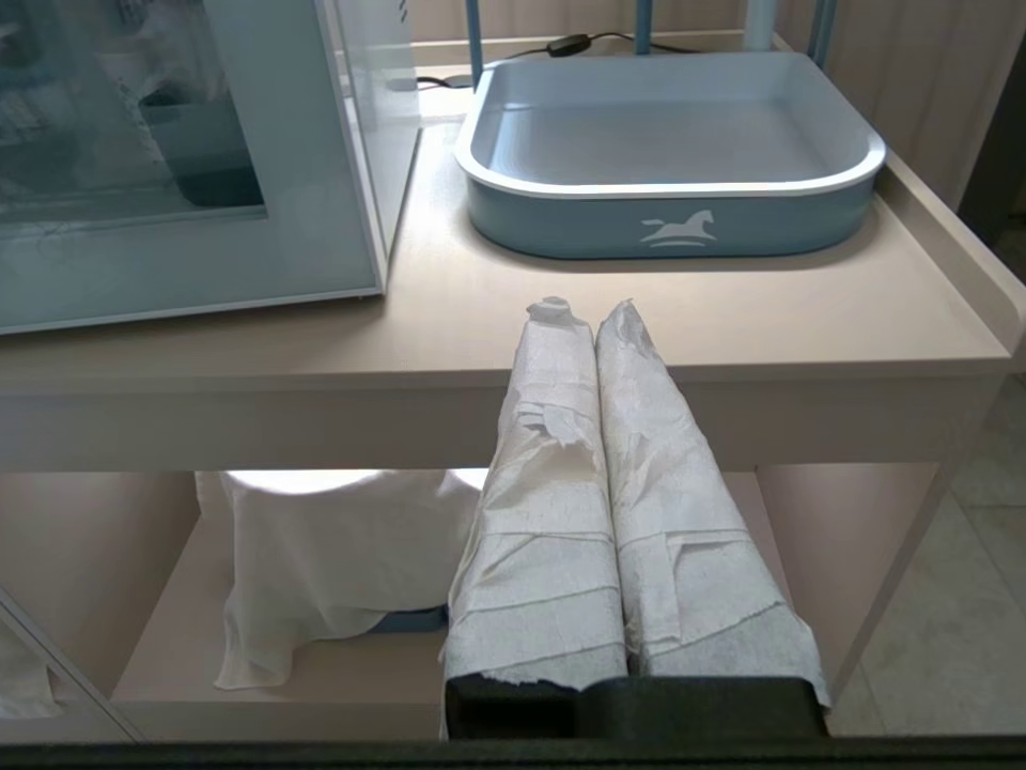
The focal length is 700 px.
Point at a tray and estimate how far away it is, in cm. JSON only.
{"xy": [702, 153], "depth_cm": 69.4}
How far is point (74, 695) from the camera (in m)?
0.801
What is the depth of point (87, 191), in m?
0.441
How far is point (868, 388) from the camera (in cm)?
45.8
